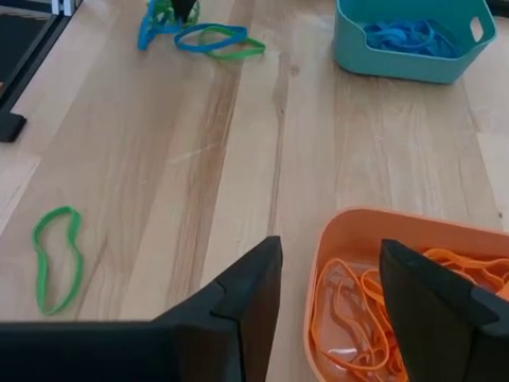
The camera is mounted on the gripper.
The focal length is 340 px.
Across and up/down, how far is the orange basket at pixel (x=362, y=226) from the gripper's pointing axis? right by 27 mm / down by 40 mm
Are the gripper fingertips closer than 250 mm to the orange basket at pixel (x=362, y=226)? yes
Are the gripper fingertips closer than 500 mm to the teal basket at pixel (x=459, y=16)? yes
